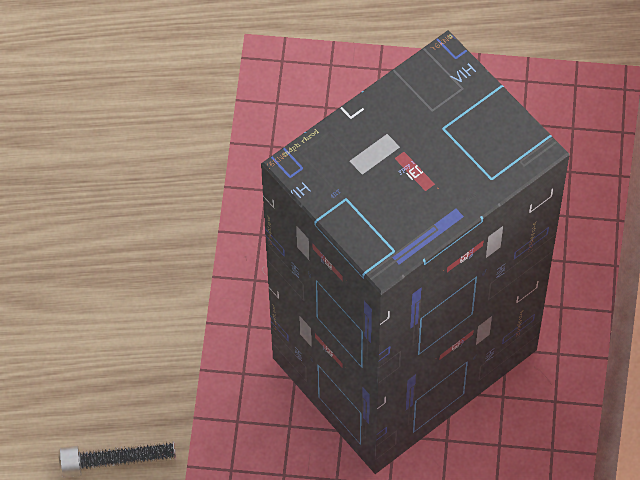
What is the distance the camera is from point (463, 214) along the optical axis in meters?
0.898

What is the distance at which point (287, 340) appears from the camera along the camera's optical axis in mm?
1025

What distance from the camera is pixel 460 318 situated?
963 millimetres

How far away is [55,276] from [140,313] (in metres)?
0.041

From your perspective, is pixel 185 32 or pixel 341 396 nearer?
pixel 341 396

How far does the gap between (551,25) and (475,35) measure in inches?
1.35

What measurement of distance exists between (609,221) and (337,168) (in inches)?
8.62

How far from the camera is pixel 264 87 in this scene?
1.121 metres

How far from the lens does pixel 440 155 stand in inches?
35.76

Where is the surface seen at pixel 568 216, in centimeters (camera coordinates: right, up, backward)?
(10.7, 1.0, -109.1)

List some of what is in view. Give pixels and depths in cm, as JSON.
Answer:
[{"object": "bolt", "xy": [84, 459], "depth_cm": 103.4}]

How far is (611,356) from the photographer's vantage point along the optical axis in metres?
1.029

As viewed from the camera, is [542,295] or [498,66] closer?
[542,295]

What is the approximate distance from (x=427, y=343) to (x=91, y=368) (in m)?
0.171

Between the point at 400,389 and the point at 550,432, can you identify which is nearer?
the point at 400,389

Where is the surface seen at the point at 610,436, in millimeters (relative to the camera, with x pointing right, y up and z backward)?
(107, -73, -939)

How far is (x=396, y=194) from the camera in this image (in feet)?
2.957

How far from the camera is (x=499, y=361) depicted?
3.406 feet
